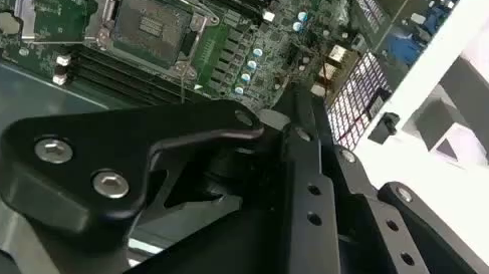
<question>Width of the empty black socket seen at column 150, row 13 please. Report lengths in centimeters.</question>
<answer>Best guess: 5.8 cm.</answer>
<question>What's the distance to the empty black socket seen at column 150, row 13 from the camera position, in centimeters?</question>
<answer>Looks like 33.4 cm.</answer>
